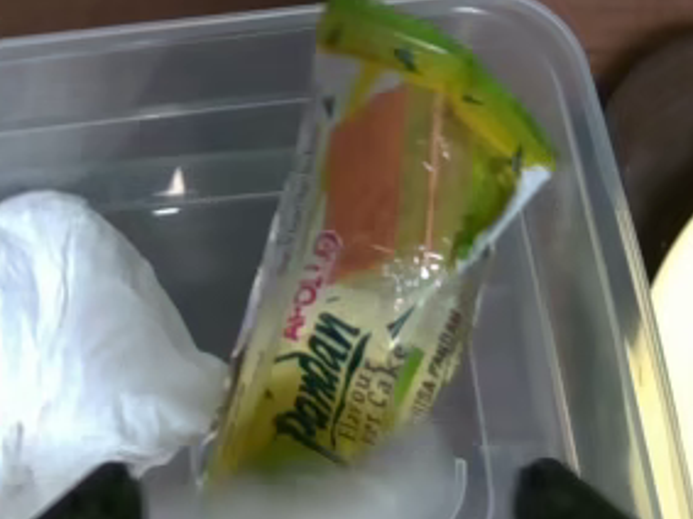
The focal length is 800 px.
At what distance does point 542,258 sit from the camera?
24.5 centimetres

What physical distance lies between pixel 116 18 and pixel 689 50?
187 mm

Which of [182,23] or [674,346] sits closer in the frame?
[674,346]

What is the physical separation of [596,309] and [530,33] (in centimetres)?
8.7

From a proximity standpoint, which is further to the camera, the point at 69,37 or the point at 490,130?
the point at 69,37

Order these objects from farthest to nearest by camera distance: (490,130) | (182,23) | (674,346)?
(182,23), (674,346), (490,130)

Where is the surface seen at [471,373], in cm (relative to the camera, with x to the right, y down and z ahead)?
(3.7, 3.3, 23.8)

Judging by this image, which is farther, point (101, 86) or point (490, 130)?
point (101, 86)

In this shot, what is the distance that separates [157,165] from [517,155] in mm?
132

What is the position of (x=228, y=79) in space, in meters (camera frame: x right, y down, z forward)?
(-0.037, -0.057, 0.250)

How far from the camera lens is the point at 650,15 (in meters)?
0.262

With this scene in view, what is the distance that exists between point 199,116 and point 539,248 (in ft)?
0.372

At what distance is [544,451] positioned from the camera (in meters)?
0.235

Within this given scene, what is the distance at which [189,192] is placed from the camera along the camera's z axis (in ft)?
0.798

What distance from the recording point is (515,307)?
242mm

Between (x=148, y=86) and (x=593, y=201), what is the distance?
5.66 inches

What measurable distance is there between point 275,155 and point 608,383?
0.120m

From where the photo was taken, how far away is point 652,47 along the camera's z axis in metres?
0.260

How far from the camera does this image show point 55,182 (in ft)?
0.792

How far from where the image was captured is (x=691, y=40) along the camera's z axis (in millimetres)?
260

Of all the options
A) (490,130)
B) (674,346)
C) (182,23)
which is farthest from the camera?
(182,23)

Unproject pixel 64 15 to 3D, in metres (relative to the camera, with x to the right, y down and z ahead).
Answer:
(-0.091, -0.079, 0.251)

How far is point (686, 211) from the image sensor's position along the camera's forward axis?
0.250m
